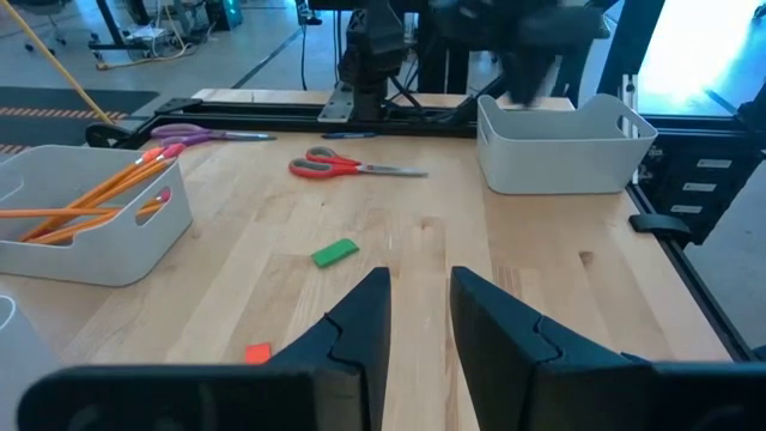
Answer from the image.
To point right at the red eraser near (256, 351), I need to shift one hundred nineteen millimetres to the left and one hundred sixty millimetres down.
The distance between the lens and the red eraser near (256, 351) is three hundred twenty-five millimetres.
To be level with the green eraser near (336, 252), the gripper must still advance two hundred eighty-two millimetres.
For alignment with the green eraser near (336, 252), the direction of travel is left.
